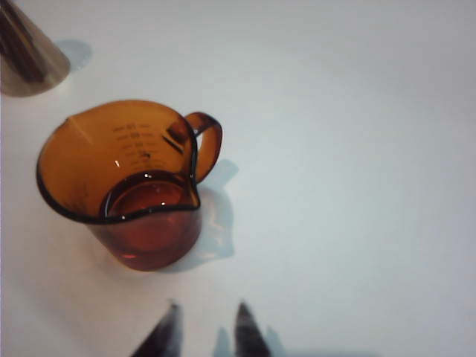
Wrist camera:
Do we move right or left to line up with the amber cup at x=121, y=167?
Left

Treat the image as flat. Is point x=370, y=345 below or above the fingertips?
Below

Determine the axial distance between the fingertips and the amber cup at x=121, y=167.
3.1 inches

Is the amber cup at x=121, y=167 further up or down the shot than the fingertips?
Up

